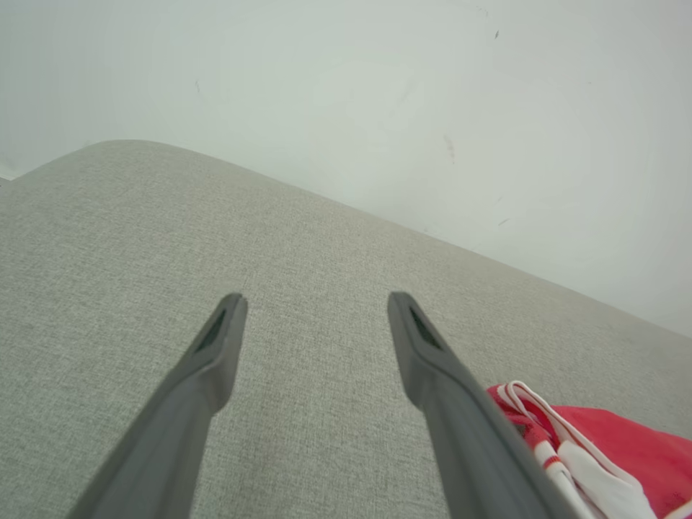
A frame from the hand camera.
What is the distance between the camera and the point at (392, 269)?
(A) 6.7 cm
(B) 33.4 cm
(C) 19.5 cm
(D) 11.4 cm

(B)

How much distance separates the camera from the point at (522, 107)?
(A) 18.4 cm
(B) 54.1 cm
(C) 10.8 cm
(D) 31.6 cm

(B)

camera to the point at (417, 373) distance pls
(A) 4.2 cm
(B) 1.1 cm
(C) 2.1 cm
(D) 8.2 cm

(D)

